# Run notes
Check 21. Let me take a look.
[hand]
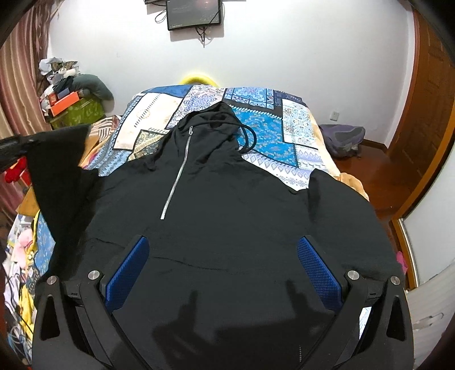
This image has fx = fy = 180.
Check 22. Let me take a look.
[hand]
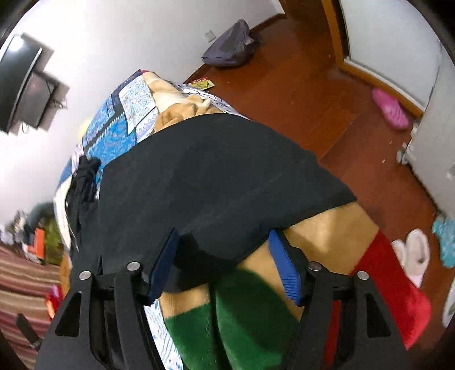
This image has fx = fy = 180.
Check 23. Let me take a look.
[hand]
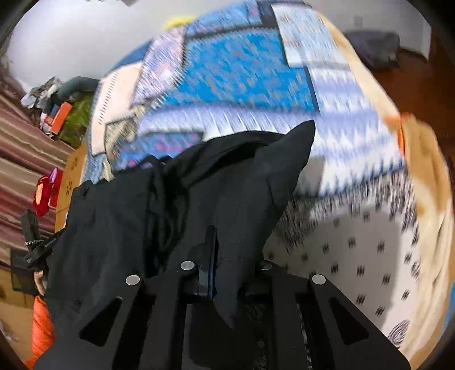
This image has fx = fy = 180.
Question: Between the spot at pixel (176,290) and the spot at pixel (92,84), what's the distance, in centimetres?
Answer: ~170.7 cm

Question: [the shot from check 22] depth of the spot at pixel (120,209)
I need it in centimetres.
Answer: ~18.4 cm

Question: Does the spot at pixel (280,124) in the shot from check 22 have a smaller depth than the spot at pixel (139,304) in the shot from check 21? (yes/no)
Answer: no

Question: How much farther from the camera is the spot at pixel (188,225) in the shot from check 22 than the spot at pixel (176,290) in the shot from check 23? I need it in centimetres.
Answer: 8.4 cm

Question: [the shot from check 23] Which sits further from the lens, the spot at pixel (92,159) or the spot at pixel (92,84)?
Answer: the spot at pixel (92,84)

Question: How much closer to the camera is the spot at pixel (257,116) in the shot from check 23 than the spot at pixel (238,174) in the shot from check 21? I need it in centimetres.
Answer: 14.1 cm

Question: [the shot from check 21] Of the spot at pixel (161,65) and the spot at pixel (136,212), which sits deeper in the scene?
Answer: the spot at pixel (161,65)

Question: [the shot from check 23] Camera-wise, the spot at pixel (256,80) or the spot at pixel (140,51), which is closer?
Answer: the spot at pixel (256,80)

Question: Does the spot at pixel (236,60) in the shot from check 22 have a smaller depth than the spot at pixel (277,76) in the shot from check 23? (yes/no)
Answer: no

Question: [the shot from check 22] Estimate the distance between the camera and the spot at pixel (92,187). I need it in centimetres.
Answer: ~37.9 cm

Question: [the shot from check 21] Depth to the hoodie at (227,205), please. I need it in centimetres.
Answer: ~28.9 cm

